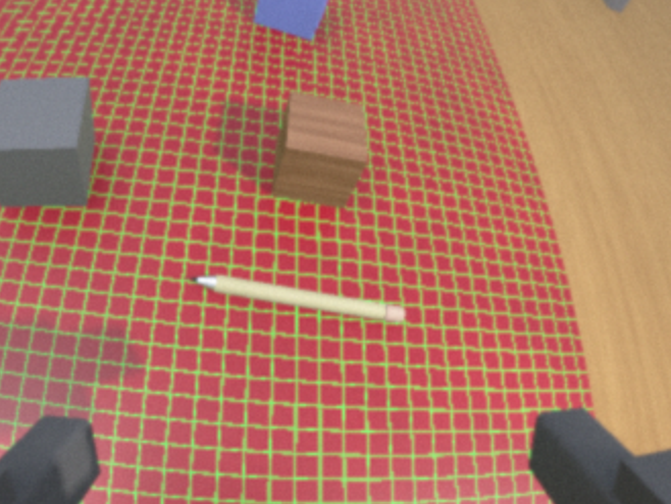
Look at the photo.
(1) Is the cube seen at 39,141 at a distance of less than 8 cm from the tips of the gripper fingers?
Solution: No
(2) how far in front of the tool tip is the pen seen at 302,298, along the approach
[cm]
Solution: Approx. 12.4 cm
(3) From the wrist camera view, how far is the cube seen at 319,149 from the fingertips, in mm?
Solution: Approx. 152 mm
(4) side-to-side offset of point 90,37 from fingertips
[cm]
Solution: Left: 13.2 cm
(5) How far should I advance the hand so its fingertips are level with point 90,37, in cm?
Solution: Approx. 20.7 cm
